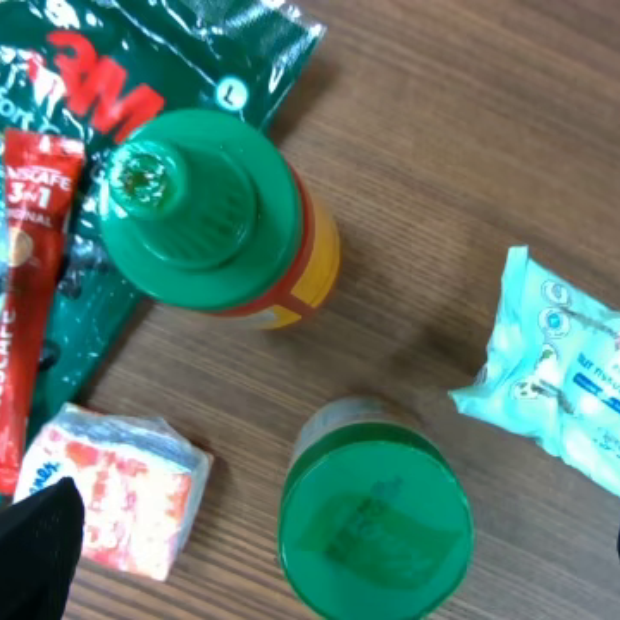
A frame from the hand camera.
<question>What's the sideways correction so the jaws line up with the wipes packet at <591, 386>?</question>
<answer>Best guess: 4.1 inches right.</answer>
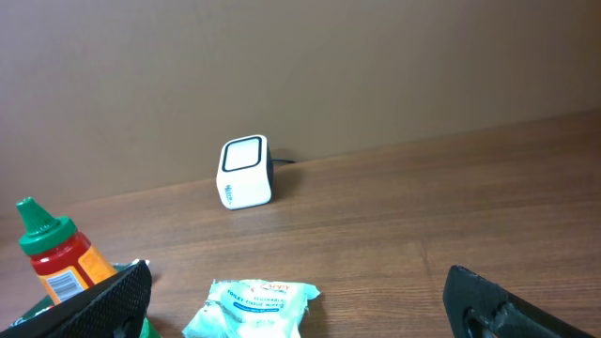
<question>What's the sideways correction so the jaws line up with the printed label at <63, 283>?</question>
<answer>Best guess: 8.1 inches left.</answer>
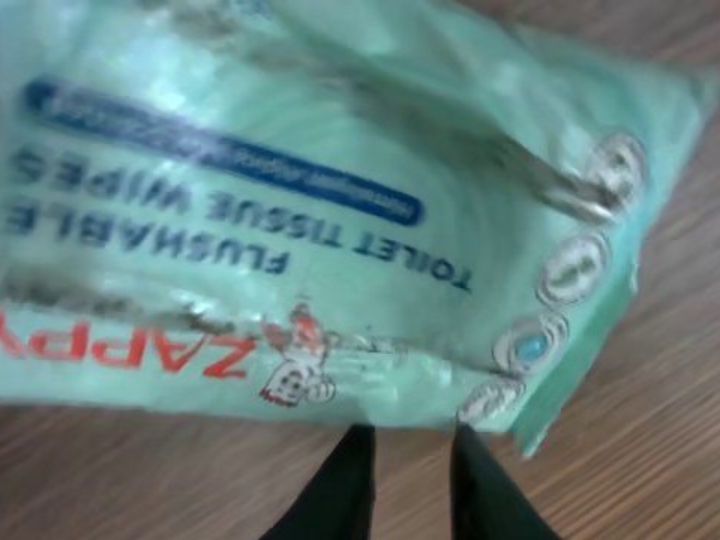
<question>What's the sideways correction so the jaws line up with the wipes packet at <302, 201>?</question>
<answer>Best guess: 0.7 inches left.</answer>
